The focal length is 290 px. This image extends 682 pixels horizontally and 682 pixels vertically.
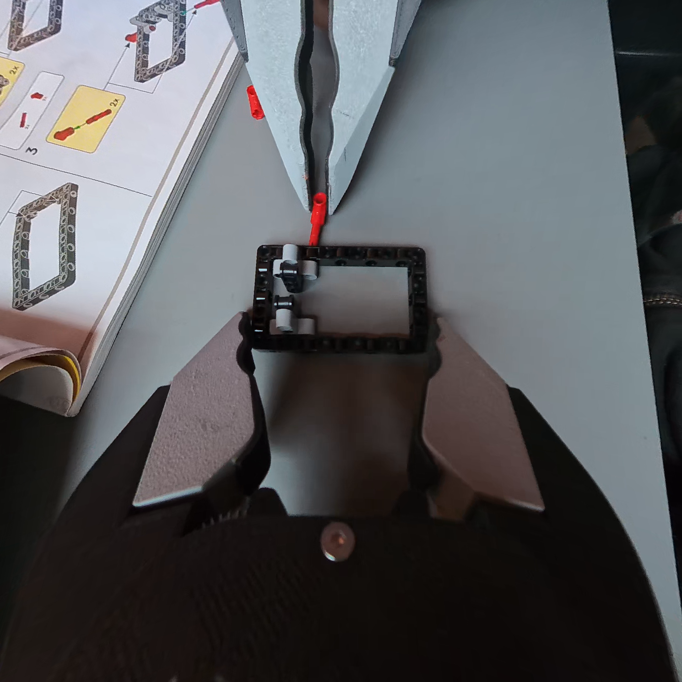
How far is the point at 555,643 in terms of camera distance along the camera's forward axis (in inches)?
1.56

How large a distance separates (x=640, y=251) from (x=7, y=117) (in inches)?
14.78

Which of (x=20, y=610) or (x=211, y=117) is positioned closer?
(x=20, y=610)

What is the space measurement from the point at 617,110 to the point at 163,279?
0.288 meters

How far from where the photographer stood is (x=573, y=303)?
15.4 centimetres

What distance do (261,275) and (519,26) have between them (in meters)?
0.237

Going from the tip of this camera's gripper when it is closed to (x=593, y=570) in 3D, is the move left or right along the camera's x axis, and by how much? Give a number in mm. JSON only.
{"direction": "right", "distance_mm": 44}

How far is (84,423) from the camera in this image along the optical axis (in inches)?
5.46

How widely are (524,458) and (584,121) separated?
22.1cm

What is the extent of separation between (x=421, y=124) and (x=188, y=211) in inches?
5.77

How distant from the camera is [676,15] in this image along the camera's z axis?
0.231 metres

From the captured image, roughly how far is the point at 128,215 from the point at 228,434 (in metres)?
0.151

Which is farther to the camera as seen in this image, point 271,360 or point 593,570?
point 271,360

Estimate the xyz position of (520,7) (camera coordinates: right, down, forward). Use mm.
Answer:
(119, -221, 190)

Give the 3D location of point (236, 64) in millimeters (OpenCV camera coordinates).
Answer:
(-65, -171, 177)

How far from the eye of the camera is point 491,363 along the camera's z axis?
0.147 meters

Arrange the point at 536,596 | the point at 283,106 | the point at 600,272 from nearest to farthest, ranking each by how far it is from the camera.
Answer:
the point at 536,596 < the point at 283,106 < the point at 600,272

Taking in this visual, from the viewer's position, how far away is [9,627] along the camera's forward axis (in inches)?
4.51

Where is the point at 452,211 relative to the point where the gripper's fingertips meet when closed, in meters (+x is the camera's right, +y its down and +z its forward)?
(0.064, -0.059, 0.011)

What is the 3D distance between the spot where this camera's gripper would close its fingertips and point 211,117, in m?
0.141

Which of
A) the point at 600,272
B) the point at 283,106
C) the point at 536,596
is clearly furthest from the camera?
the point at 600,272

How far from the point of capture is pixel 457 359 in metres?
0.099

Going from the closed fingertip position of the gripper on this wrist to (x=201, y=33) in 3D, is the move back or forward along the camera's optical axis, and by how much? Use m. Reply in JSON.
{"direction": "forward", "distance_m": 0.026}

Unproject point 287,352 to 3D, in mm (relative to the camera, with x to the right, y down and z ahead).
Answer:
(-28, 6, 147)

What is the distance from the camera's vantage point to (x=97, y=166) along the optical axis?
0.525 feet

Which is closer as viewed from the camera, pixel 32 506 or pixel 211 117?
pixel 32 506

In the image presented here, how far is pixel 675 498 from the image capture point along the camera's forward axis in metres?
0.143
